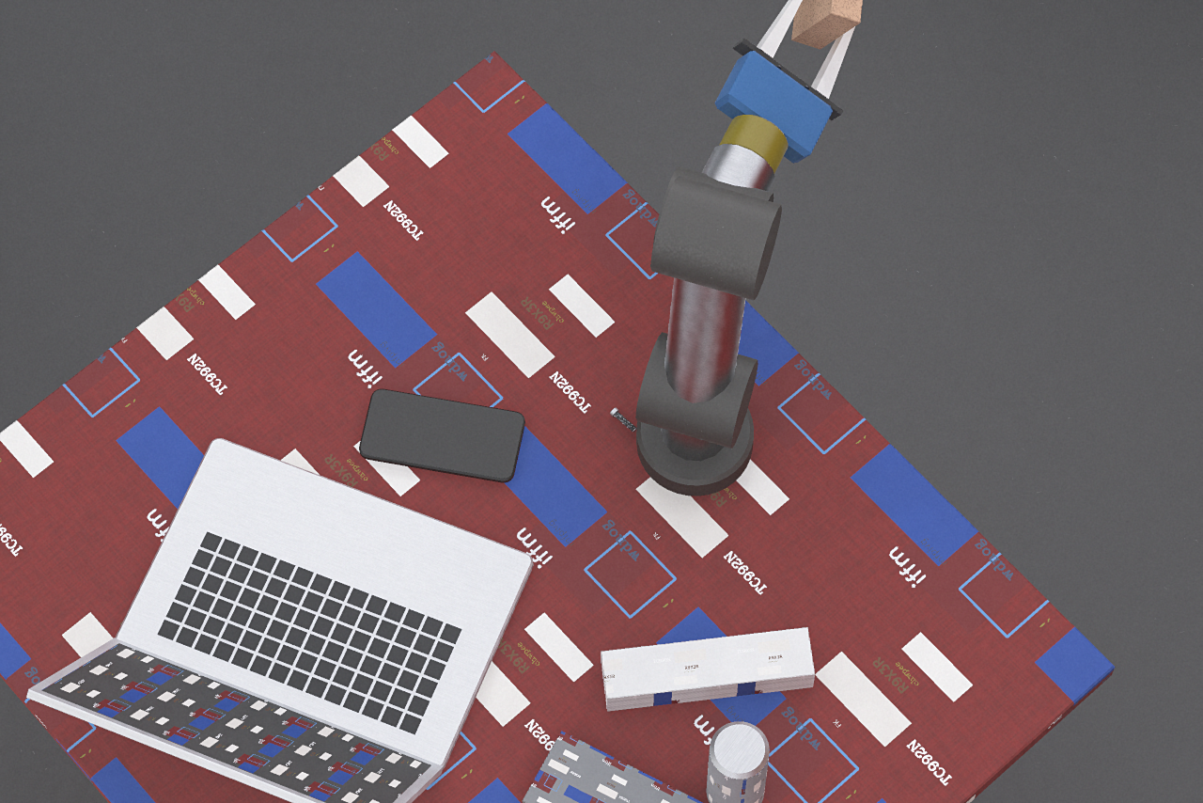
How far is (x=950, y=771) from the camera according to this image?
2944 millimetres

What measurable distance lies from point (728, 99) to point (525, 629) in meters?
0.536

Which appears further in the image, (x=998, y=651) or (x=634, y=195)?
(x=634, y=195)

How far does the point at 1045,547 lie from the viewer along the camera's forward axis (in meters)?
3.870

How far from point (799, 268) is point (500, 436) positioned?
1.030m

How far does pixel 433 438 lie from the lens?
10.082 ft

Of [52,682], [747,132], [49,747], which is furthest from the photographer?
[49,747]

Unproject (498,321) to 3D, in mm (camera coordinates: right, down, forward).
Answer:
(-101, -79, 3131)

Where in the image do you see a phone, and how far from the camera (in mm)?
(442, 435), 3074 mm

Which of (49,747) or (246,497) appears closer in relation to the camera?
(246,497)

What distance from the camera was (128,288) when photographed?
158.27 inches

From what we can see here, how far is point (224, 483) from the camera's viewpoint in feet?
10.014

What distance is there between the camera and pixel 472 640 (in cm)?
298.7

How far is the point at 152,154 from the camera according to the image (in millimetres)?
4095

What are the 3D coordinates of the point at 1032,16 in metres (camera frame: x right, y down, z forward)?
(0.562, -0.502, 4.164)

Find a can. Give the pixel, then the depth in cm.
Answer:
(737,764), 281.0 cm

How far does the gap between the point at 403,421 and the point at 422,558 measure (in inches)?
5.65

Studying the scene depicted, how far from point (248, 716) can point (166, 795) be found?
11.8cm

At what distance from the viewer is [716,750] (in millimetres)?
2815
